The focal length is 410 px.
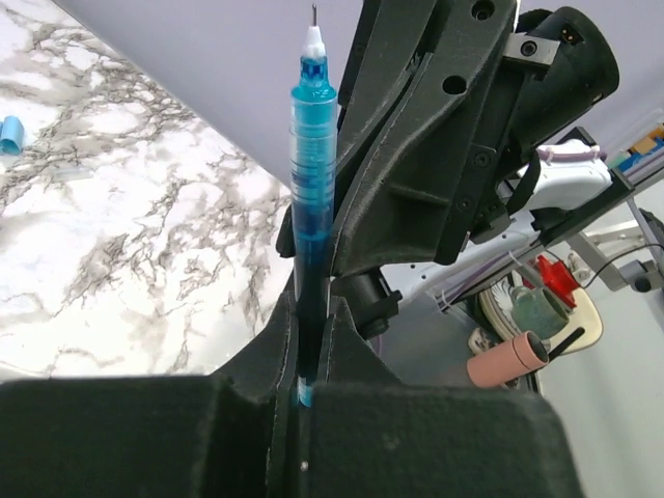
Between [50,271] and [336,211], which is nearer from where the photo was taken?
[336,211]

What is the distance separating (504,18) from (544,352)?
0.728 m

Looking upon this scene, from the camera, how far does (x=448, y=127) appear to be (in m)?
0.152

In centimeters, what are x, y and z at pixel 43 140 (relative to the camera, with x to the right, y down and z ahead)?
(-34.8, -13.5, 47.9)

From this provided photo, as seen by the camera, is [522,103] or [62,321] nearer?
[522,103]

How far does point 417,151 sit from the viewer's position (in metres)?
0.150

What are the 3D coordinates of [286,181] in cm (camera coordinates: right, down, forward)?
(-9.4, -14.3, 79.5)

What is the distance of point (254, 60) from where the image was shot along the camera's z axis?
0.678m

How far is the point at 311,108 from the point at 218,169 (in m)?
0.611

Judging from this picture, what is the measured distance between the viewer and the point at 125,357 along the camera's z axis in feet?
1.323

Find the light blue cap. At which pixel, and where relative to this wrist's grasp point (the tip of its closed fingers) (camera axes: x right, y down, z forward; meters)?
[10, 133], offset (-0.345, -0.150, 0.287)

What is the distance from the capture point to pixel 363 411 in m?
0.032

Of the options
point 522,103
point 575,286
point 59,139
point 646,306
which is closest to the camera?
point 522,103

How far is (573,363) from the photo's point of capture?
2343 mm

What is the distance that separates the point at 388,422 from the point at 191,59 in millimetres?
790

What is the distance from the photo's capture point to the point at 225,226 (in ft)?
1.944

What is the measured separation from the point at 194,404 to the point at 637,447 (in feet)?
8.048

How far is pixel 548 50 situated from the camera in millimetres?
154
